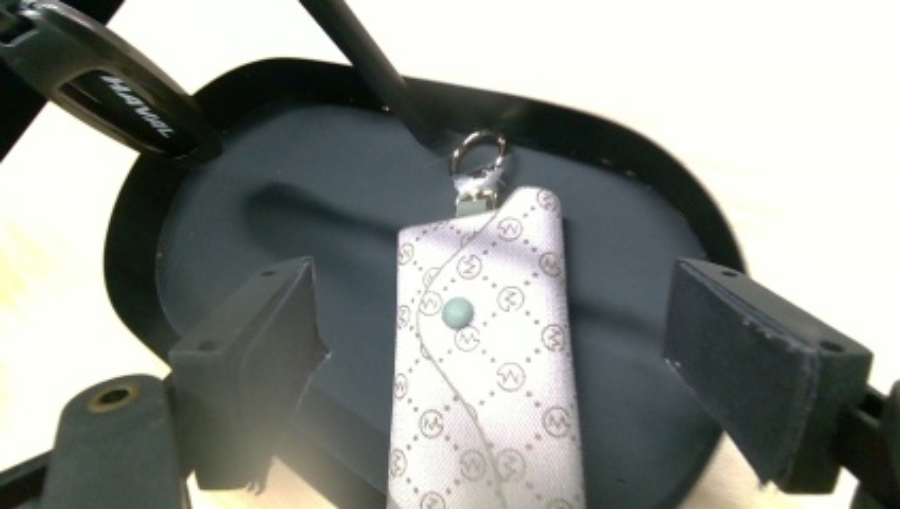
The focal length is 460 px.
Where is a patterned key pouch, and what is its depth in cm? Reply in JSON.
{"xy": [489, 372], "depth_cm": 14.0}
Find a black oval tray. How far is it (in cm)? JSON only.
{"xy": [194, 264], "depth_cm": 24.5}
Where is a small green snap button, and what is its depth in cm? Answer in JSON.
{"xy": [461, 312], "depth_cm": 14.7}
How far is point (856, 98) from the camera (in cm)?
15.7
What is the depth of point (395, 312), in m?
0.189
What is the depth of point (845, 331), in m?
0.135
